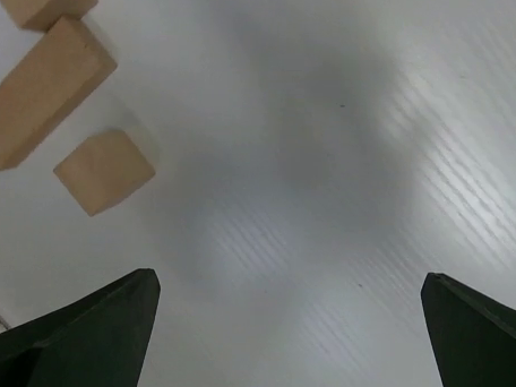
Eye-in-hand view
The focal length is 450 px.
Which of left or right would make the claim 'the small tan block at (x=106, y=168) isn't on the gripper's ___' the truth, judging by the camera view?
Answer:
Right
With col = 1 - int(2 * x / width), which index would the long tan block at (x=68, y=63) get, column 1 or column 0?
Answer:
Column 1
